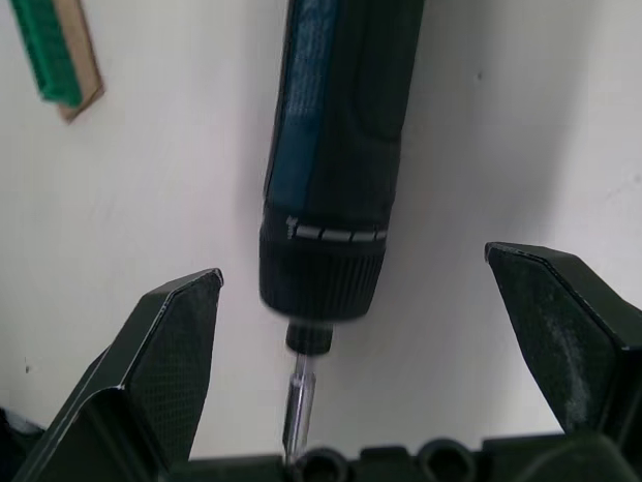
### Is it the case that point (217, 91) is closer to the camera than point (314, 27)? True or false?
false

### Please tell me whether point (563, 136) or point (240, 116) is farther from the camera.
point (240, 116)

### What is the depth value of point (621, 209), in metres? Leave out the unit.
0.119

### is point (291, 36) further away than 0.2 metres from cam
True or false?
false

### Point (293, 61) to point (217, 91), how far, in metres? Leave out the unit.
0.068

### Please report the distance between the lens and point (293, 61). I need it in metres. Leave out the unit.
0.101

